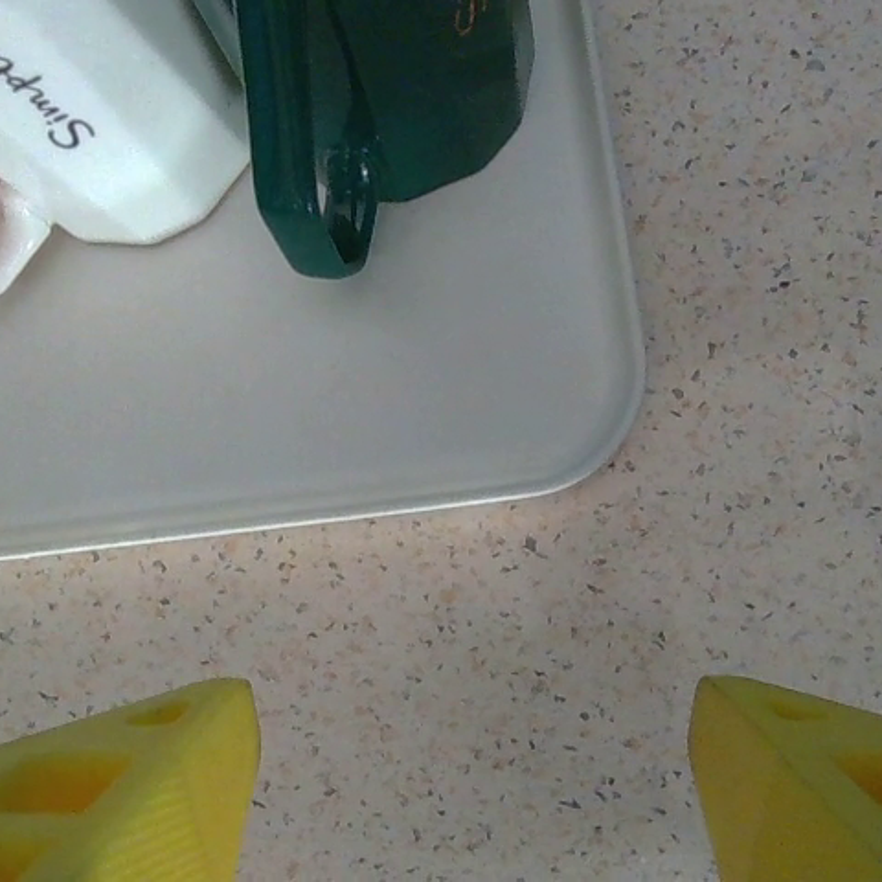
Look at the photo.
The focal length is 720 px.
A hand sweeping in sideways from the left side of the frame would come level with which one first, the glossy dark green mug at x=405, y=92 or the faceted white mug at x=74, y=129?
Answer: the faceted white mug
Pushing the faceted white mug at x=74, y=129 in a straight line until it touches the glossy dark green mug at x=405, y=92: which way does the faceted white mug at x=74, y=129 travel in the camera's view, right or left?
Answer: right
